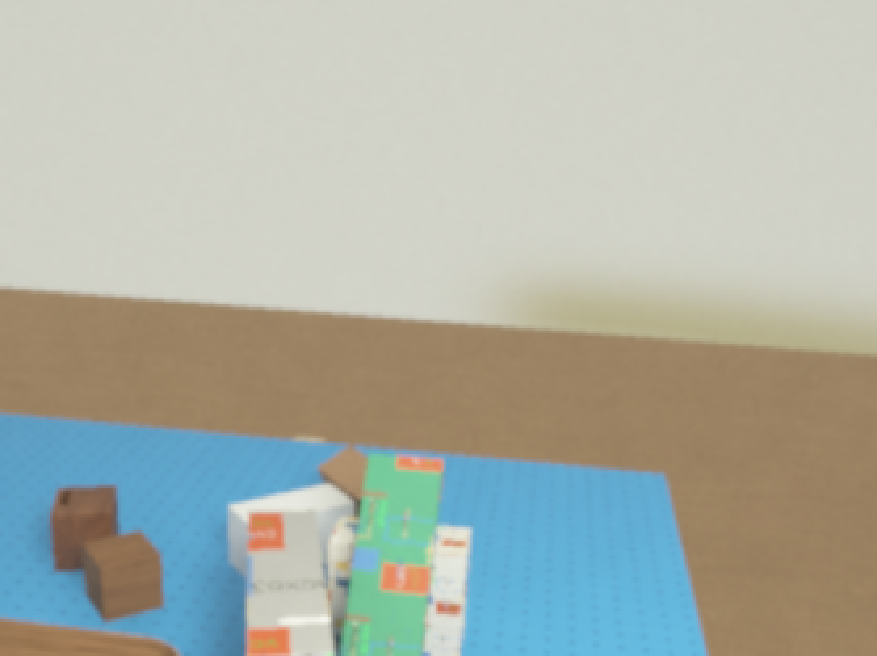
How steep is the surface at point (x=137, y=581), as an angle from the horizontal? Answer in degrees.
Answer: Approx. 90 degrees.
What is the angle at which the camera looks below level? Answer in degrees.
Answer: Approx. 15 degrees.
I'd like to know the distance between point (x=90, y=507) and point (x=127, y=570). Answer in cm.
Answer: Approx. 11 centimeters.
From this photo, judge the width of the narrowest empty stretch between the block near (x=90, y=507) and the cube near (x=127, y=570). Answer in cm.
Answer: Approx. 3 centimeters.
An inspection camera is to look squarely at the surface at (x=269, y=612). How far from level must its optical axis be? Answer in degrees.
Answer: Approx. 90 degrees.
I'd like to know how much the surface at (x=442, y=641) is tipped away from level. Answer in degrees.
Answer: Approx. 90 degrees.
